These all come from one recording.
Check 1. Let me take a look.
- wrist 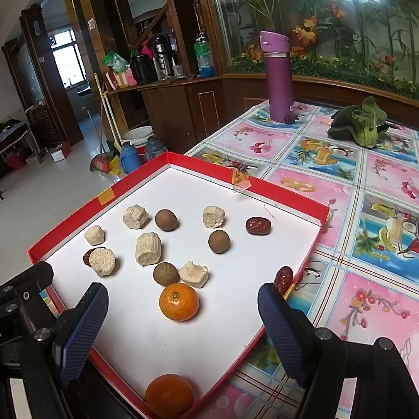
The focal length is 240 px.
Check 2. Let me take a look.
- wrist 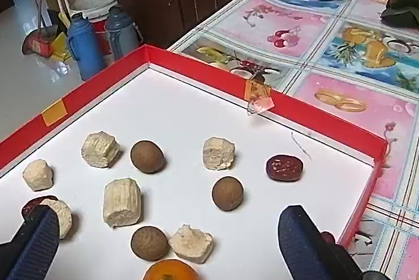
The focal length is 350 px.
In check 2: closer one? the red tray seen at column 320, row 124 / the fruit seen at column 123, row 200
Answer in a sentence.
Out of the red tray seen at column 320, row 124 and the fruit seen at column 123, row 200, closest to the camera is the fruit.

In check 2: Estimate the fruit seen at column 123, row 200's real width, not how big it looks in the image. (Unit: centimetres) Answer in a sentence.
The width of the fruit seen at column 123, row 200 is 2.6 centimetres.

